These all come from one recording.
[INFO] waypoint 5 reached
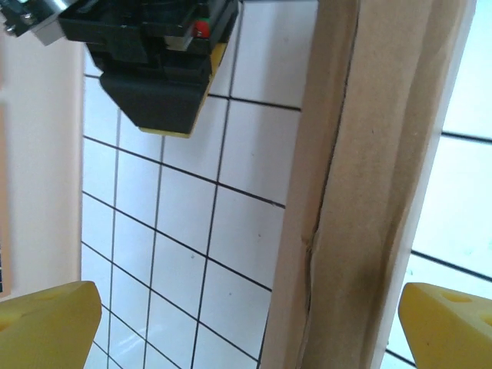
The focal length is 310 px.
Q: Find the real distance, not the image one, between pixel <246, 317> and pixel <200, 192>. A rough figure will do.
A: Roughly 163 mm.
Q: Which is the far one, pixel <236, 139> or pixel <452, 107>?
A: Pixel <236, 139>.
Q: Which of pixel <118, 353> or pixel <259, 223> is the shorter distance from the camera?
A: Pixel <259, 223>.
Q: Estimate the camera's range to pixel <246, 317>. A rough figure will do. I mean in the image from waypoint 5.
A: Roughly 369 mm.
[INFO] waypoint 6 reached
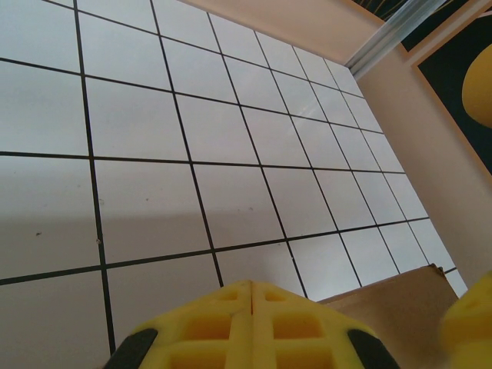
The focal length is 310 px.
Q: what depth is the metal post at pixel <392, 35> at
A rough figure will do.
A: Roughly 705 mm.
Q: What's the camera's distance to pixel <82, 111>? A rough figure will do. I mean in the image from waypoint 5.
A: Roughly 511 mm.
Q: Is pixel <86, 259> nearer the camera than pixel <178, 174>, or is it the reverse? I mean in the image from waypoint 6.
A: Pixel <86, 259>.
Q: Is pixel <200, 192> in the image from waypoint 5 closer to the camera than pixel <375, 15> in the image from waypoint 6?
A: Yes.
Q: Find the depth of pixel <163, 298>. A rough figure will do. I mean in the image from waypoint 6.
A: Roughly 250 mm.
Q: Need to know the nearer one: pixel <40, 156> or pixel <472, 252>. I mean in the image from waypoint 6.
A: Pixel <40, 156>.
